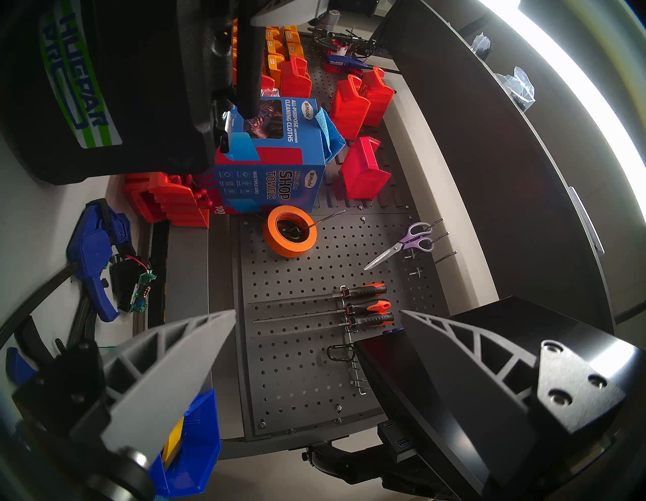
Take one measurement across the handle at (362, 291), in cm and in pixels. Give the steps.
Actual span: about 10.5 cm
Edges: (342, 296), (386, 286)
Span in the image = sqrt((386 - 342)^2 + (296 - 286)^2) = 45 px
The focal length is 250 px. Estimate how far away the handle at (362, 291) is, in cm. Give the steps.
Depth = focal length * actual span / span in the image = 250 * 10.5 / 45 = 58.3 cm
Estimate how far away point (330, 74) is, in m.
0.880
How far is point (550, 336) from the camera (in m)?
0.295
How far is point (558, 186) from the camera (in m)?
0.439
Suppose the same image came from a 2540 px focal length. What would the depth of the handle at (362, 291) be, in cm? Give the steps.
Depth = focal length * actual span / span in the image = 2540 * 10.5 / 45 = 592.7 cm
